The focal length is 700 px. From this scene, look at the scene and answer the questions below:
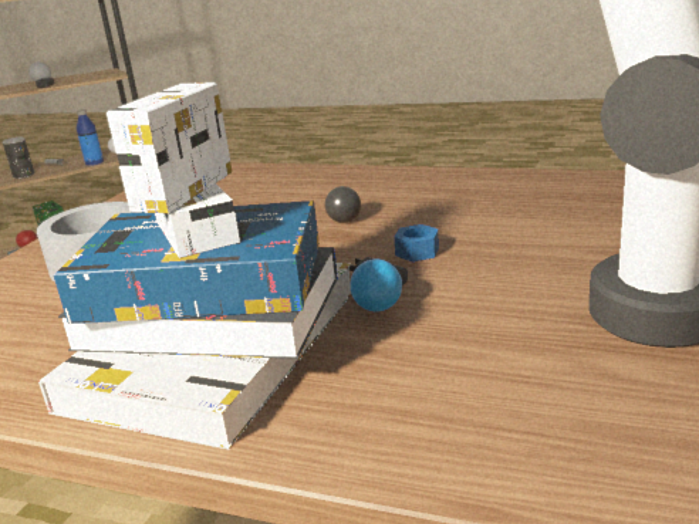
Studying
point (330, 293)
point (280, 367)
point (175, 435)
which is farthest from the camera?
point (330, 293)

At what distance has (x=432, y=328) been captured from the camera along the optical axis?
0.544 m

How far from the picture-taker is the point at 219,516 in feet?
4.049

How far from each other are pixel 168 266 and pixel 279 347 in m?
0.091

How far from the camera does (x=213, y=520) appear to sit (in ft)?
4.024

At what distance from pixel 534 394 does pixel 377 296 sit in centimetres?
15.1

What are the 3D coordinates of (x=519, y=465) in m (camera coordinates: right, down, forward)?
(0.097, 0.116, 0.400)

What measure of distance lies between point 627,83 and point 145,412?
0.373m

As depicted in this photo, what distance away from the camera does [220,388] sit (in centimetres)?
45.1

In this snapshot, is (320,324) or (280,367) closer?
(280,367)

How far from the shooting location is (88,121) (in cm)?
229.2

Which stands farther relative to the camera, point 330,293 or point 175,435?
point 330,293

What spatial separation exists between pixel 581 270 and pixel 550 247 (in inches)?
2.12

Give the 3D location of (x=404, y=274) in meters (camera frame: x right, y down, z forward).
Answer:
(0.048, 0.011, 0.611)

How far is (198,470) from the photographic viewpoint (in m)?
0.424

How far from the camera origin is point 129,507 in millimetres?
1276

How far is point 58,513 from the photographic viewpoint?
1.282m
